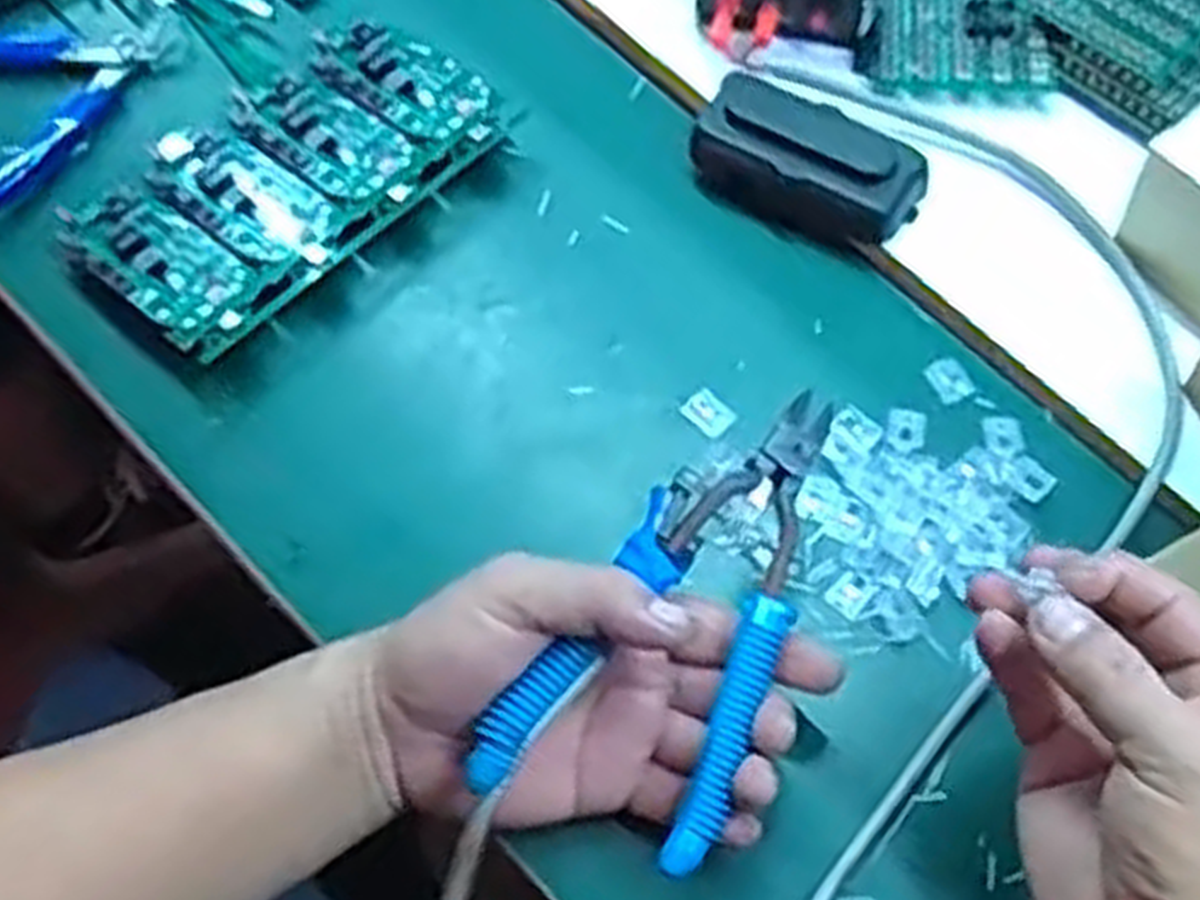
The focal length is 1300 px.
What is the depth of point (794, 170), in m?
0.59
